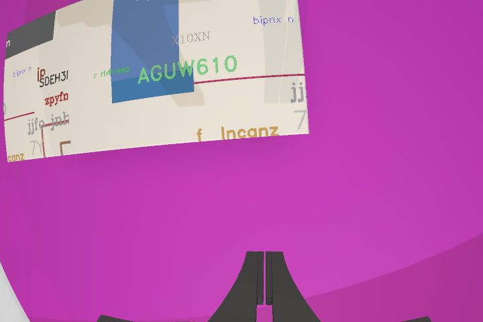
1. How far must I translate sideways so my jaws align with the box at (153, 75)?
6.4 cm to the left, approximately.
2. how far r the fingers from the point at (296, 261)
16.6 cm, roughly.
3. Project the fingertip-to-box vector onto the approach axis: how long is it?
Estimated 5.7 cm.
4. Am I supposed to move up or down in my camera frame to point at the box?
Head up to aim at the box.
